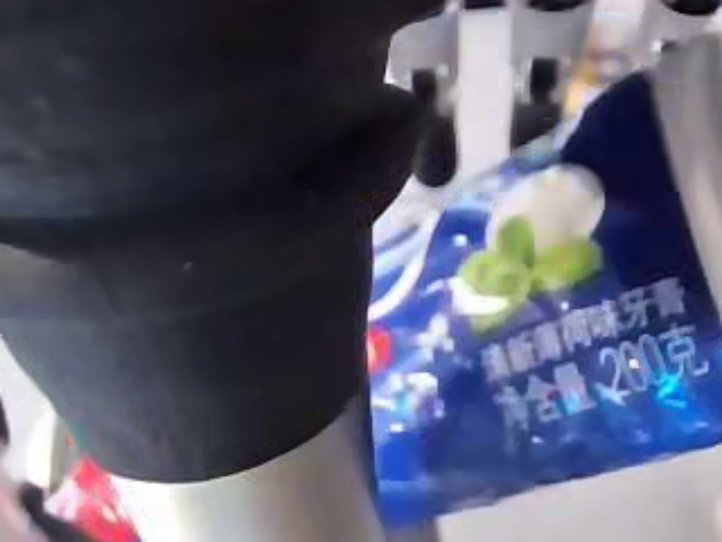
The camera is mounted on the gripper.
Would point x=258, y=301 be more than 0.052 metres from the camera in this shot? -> yes
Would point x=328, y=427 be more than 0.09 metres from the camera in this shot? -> yes
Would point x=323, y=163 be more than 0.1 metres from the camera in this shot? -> no
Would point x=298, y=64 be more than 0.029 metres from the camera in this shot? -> yes
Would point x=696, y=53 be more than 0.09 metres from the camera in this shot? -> yes
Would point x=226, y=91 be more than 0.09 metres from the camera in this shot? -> no
